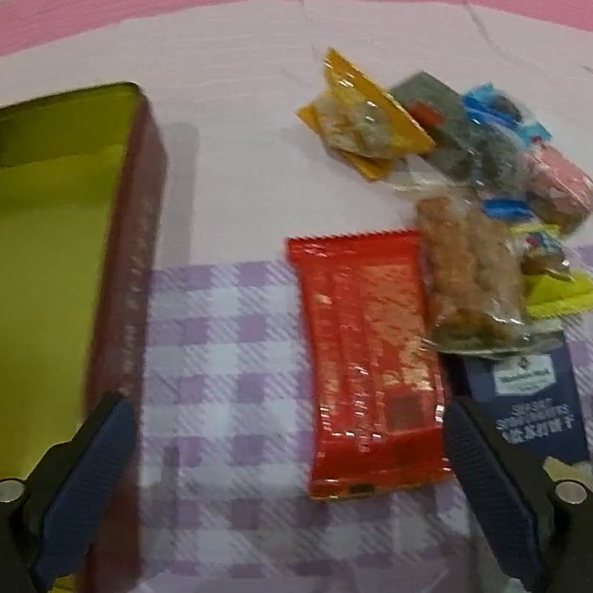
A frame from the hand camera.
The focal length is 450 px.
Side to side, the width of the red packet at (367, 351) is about 0.05 m.
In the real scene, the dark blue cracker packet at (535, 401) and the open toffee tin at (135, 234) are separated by 0.18 m, point to point.
